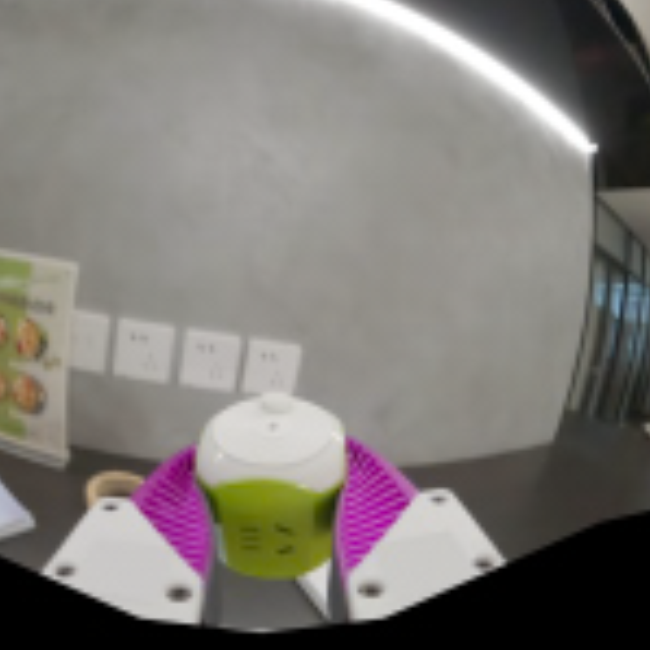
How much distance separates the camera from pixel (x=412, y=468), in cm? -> 74.4 cm or so.
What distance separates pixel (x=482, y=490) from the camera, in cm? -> Around 66.6 cm.
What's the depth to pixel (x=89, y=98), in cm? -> 43.2 cm.
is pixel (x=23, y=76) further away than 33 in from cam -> no
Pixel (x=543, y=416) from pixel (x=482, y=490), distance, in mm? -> 433 mm or so.
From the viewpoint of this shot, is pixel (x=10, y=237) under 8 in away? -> no
